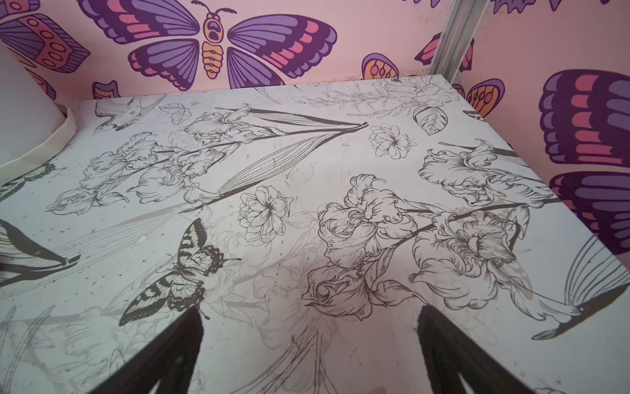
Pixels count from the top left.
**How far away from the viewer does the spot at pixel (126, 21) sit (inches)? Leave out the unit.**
12.9

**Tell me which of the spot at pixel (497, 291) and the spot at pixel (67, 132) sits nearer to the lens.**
spot at pixel (497, 291)

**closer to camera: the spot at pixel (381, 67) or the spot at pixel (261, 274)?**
spot at pixel (261, 274)

